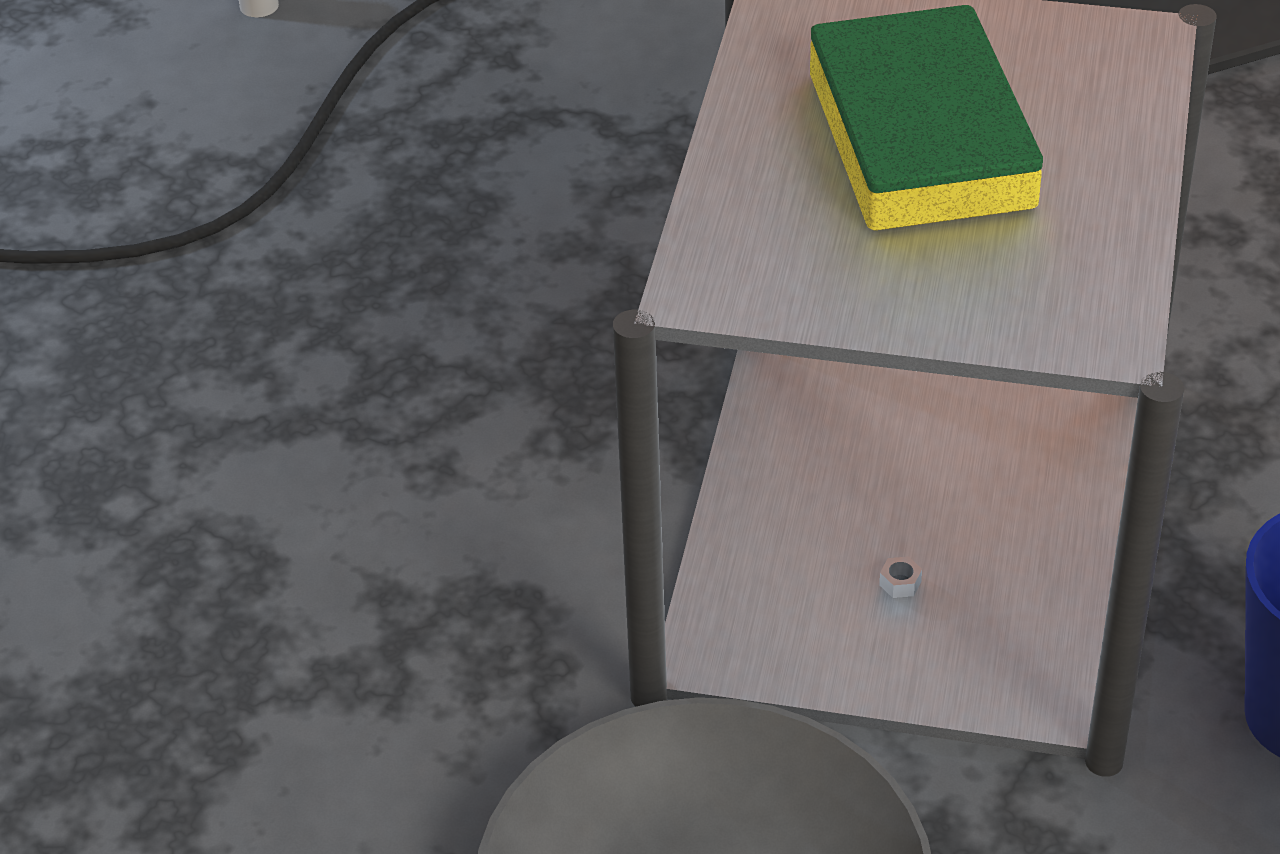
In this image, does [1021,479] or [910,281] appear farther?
[1021,479]

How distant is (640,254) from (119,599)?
323 mm

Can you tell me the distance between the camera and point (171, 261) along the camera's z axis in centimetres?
131.8

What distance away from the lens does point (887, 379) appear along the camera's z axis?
1.232 meters

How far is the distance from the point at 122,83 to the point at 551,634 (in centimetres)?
47.2

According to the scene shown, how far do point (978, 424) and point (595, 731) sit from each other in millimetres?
265

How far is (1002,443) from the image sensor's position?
119.9cm

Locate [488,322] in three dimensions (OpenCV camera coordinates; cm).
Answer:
(-7.4, -5.1, 127.8)

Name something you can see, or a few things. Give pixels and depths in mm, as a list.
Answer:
- nut (900,569): 1140 mm

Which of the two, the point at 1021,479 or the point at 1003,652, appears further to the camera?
the point at 1021,479

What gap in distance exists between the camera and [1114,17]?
1084 mm

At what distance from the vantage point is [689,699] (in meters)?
1.062

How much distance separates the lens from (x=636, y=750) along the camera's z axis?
41.70 inches

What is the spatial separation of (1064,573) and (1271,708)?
0.121 meters

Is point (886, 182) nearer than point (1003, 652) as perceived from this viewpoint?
Yes

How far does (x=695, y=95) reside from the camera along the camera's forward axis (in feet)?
4.605

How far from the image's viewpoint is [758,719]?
1058 millimetres

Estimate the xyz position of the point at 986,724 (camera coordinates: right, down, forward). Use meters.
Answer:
(0.144, 0.123, 1.082)
